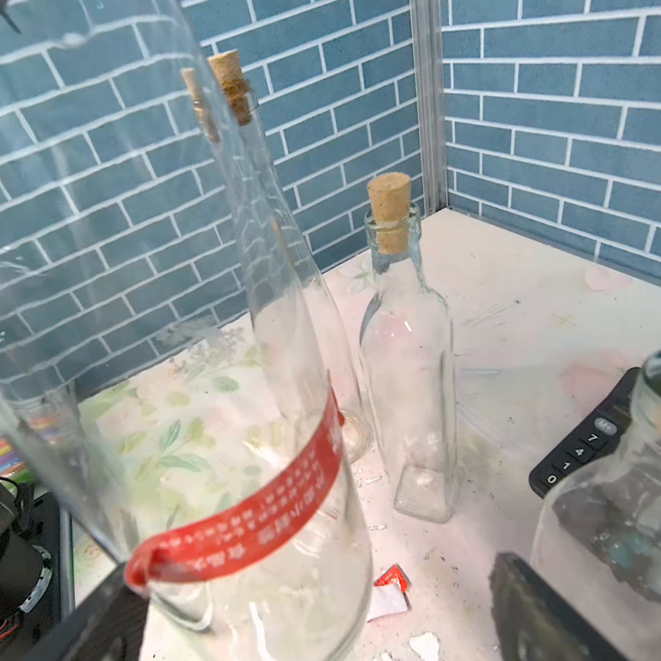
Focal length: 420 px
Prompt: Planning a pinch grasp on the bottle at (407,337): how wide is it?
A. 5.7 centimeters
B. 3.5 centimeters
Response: A. 5.7 centimeters

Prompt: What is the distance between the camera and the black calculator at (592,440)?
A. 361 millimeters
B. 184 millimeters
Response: A. 361 millimeters

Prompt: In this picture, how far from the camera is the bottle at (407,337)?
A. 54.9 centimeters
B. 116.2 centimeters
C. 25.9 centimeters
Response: C. 25.9 centimeters

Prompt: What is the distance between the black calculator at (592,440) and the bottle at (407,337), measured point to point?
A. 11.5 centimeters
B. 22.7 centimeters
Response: B. 22.7 centimeters

